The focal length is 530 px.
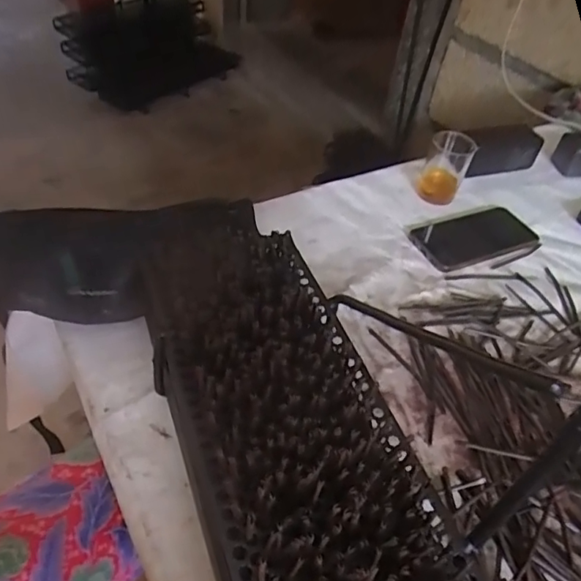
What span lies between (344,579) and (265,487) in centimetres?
6.3

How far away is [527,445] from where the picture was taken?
482mm

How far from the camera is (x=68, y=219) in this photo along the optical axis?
516mm

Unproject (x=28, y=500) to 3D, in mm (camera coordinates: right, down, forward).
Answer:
(-223, 179, 455)

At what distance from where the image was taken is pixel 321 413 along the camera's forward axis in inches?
13.64

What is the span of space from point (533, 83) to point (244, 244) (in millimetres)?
1094

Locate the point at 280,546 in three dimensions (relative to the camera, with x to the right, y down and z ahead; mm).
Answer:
(-5, 137, 286)

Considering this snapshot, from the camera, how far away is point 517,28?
44.50 inches

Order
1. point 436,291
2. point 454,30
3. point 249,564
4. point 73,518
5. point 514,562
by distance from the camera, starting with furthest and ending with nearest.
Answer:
point 454,30, point 436,291, point 73,518, point 514,562, point 249,564

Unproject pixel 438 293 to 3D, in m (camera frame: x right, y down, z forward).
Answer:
(0.171, 0.004, 0.616)

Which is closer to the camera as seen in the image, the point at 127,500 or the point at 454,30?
the point at 127,500

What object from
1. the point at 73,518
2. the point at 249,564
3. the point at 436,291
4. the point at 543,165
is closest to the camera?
the point at 249,564

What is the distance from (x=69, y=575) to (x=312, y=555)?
26.4cm

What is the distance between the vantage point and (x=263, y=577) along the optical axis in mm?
295

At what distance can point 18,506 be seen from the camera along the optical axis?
1.462 feet

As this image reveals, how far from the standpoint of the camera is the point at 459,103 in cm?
148.1

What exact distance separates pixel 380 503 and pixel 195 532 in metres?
0.151

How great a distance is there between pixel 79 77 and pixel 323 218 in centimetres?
168.5

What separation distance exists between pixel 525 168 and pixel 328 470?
0.695m

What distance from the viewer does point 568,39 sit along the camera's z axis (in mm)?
1147

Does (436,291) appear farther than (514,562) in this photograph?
Yes

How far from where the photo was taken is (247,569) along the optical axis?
30.1 centimetres

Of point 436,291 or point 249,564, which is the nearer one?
point 249,564
